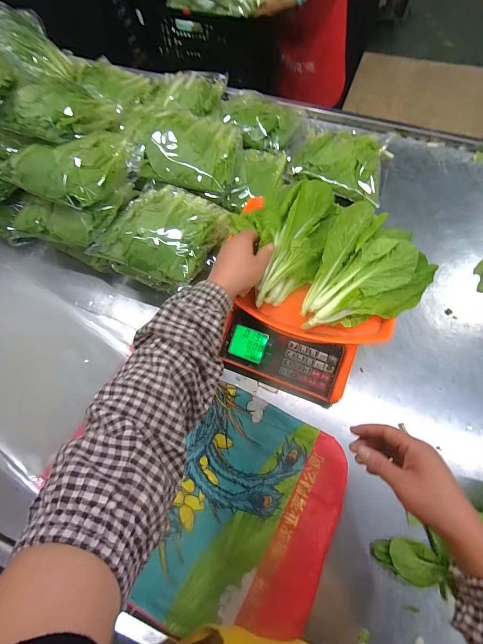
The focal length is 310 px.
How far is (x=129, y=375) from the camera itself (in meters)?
0.317

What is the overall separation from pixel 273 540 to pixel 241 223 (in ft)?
1.599

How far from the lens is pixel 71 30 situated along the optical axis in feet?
3.114

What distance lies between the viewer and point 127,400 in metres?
0.302

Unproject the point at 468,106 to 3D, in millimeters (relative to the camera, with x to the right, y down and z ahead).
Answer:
(1378, -1308, 1900)

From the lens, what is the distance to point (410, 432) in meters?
0.518

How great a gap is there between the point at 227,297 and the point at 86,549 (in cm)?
26.3

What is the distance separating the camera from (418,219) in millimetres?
699

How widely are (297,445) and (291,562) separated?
6.19 inches

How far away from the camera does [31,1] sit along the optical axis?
93.3 cm

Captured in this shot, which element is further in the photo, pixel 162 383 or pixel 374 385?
pixel 374 385

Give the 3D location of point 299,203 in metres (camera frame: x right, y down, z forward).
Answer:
(0.084, -0.171, 0.452)

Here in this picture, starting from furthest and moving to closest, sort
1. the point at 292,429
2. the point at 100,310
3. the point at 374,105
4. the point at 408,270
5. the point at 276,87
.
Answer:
the point at 374,105 > the point at 276,87 > the point at 100,310 > the point at 292,429 > the point at 408,270

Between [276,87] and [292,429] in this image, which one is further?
[276,87]

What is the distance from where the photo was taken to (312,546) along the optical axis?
1.486ft

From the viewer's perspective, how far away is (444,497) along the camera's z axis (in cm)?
30.0

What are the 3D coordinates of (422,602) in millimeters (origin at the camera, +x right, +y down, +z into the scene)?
(247, 383, 428)

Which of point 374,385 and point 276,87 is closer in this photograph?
point 374,385

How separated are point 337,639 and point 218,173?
775mm

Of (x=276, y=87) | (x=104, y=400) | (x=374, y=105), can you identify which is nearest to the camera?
(x=104, y=400)

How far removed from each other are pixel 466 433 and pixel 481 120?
2.138m

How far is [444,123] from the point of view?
181.6 centimetres

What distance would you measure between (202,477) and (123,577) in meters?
0.300
